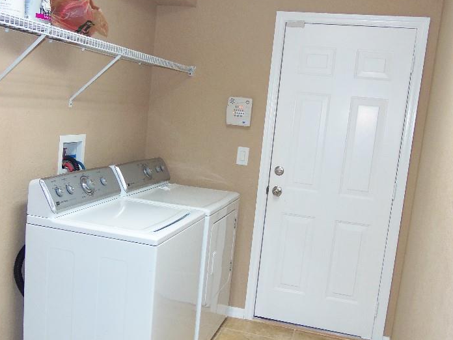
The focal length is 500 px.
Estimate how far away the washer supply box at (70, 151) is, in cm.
286.3
